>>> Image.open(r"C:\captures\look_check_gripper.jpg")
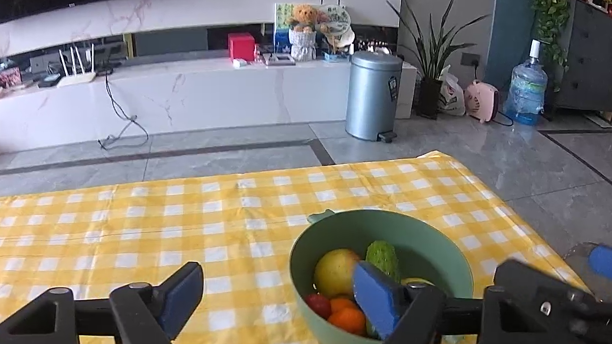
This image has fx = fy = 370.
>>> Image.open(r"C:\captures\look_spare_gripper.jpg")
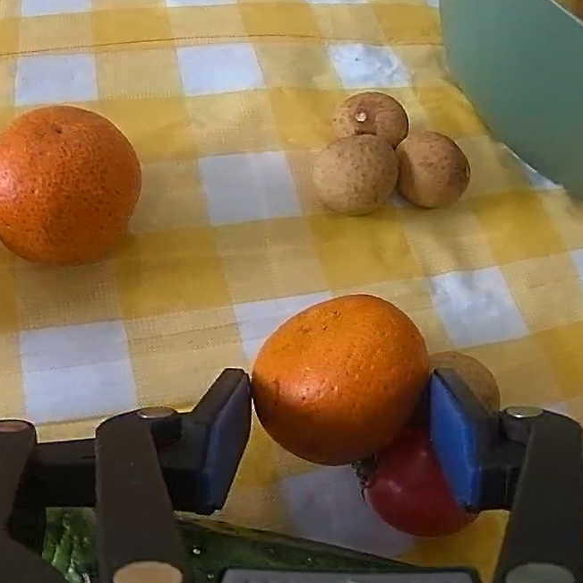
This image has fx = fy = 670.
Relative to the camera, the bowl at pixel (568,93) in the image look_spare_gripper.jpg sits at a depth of 8.1 in.
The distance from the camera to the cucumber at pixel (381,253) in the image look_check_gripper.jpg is 15.2 in.
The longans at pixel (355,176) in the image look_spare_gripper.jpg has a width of 1.1 in.
